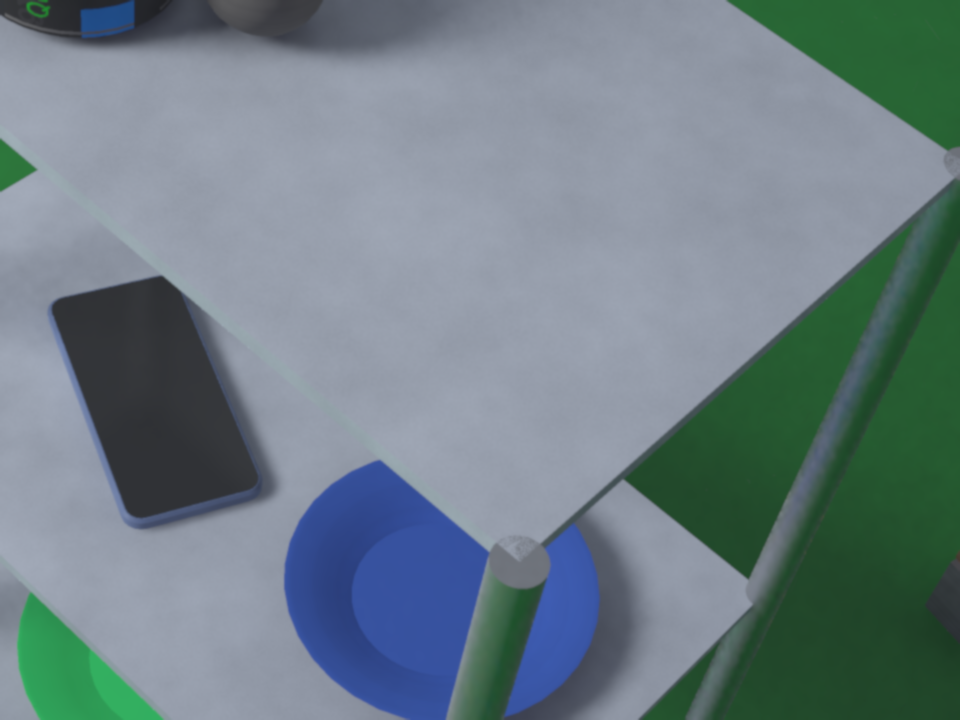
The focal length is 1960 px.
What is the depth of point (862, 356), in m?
0.81
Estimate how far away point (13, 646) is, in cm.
122.1
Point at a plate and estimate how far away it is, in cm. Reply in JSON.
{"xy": [417, 597], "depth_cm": 92.5}
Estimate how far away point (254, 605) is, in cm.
91.5
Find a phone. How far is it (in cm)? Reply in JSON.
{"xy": [153, 402], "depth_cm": 96.9}
